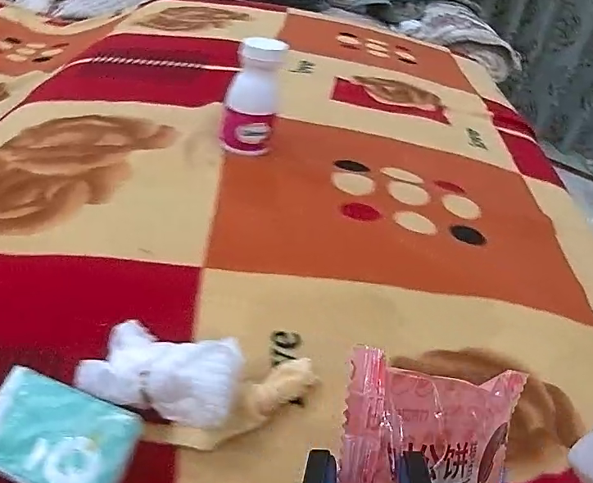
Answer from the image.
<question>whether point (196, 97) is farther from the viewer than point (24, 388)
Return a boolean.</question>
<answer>true</answer>
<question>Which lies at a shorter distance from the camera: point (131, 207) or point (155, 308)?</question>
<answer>point (155, 308)</answer>
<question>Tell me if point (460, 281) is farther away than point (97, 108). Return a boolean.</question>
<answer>false</answer>
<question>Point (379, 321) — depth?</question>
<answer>33.5 cm</answer>
